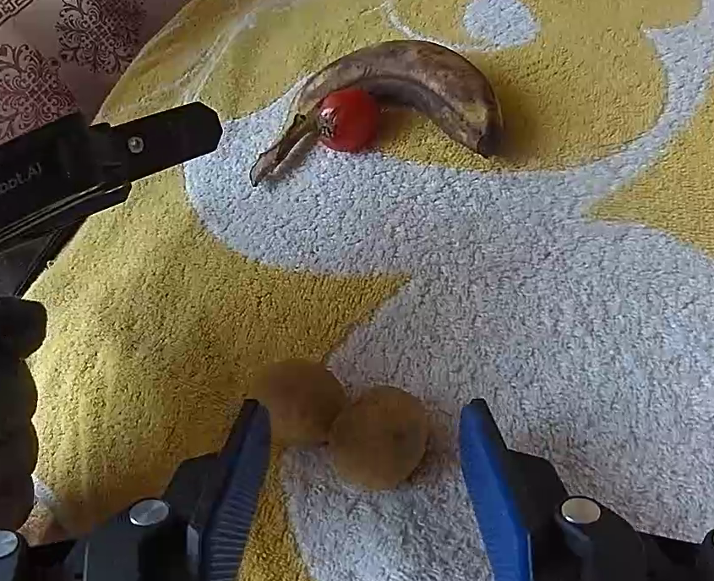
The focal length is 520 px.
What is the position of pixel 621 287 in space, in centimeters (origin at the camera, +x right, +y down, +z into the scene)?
(7.8, -0.1, 14.0)

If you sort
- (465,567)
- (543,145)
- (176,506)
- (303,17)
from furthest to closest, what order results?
1. (303,17)
2. (543,145)
3. (465,567)
4. (176,506)

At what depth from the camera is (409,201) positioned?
0.647 feet

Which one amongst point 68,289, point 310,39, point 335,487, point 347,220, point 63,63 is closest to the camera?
point 335,487

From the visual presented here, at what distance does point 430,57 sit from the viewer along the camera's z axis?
0.20 meters

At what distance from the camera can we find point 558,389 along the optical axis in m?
0.13

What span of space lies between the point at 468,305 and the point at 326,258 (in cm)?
6.3

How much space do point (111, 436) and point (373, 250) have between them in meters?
0.13

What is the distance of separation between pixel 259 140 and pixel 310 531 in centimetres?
20.3

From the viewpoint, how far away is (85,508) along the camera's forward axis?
0.18 m

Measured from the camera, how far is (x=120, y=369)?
21.1 cm

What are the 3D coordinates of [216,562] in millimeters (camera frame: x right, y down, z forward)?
(-23, 44, 74)

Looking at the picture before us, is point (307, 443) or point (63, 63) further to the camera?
point (63, 63)

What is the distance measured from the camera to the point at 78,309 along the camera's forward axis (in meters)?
0.25

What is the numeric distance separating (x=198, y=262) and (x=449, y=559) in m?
0.17

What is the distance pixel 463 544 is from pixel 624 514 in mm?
42

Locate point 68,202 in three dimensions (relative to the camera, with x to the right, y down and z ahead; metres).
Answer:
(-0.079, -0.024, 0.126)

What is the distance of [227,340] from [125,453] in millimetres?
62

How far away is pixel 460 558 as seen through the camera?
117 mm

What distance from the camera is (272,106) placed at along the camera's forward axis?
0.944 feet

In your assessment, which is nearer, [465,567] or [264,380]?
[465,567]

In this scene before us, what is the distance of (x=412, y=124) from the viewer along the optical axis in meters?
0.22

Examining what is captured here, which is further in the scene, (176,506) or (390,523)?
(390,523)
